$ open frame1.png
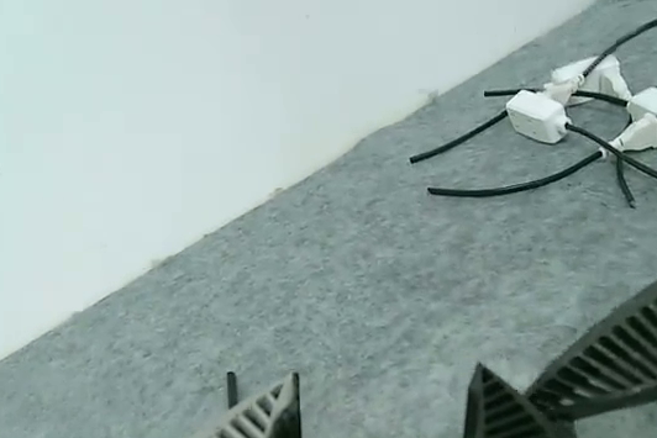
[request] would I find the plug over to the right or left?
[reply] Right.
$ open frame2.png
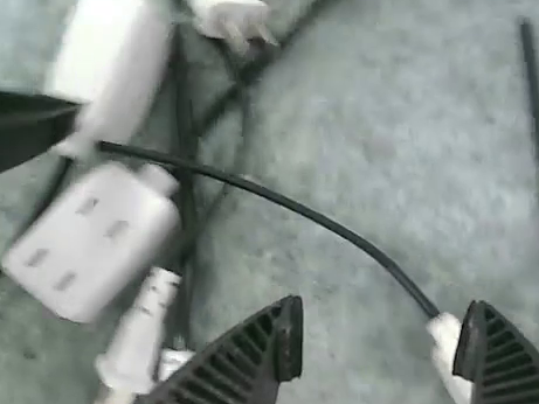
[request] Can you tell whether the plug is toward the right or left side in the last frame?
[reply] Left.
